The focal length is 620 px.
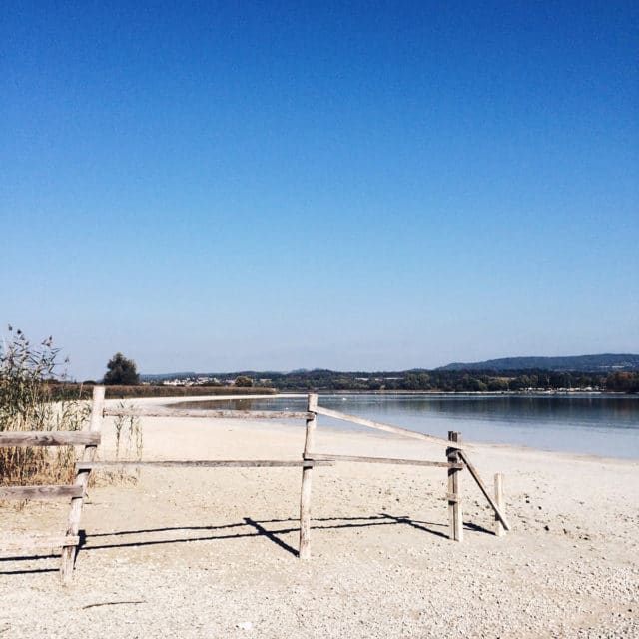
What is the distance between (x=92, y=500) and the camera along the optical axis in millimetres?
10109

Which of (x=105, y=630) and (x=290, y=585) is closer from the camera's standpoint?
(x=105, y=630)

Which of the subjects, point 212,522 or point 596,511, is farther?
point 596,511

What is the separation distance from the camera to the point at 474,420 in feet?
139

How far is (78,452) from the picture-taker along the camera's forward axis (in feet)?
45.1

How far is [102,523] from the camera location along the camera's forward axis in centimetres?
877

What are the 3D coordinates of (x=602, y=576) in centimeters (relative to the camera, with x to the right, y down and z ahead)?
(323, 294, 707)

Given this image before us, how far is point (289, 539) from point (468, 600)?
2.95 m

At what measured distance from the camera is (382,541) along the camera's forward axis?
8.46 m

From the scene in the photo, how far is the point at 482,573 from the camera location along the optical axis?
23.3 ft

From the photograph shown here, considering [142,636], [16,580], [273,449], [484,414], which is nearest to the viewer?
[142,636]

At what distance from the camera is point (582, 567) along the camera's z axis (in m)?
7.43

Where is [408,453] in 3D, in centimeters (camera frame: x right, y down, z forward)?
(295, 444, 2045)

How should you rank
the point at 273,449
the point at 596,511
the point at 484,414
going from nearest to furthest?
the point at 596,511
the point at 273,449
the point at 484,414

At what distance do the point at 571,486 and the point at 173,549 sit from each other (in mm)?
9761

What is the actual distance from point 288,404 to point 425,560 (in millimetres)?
54767

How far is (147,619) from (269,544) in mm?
2811

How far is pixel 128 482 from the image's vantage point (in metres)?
11.8

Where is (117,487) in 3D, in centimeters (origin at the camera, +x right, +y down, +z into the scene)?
(-371, 309, 1138)

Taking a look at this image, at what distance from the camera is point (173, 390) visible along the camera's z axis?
79.2m

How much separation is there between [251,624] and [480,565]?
326 cm

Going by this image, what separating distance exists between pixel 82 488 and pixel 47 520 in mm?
2930
